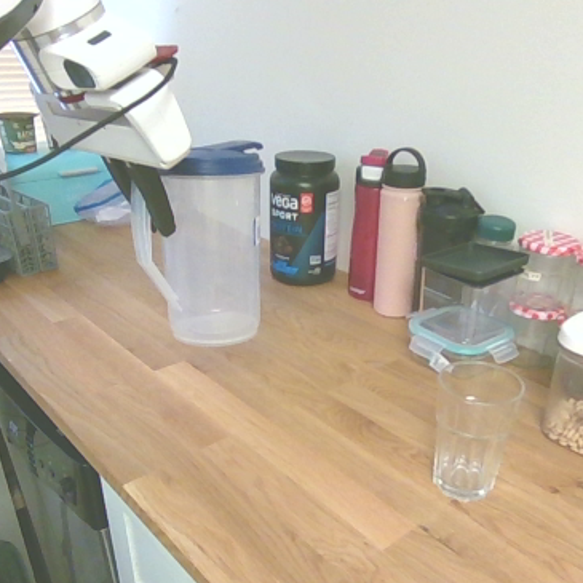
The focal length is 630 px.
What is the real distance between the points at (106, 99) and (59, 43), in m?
0.055
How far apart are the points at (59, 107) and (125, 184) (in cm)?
9.2
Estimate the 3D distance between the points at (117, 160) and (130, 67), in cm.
13.1
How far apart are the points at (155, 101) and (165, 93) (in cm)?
1.2
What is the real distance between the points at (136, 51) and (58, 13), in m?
0.066
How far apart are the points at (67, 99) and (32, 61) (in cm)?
4.1
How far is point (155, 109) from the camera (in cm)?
52.7
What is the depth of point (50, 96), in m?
0.609
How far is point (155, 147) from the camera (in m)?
0.537
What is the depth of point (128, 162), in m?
0.605
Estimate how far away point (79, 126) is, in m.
0.611
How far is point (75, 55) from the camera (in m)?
0.504
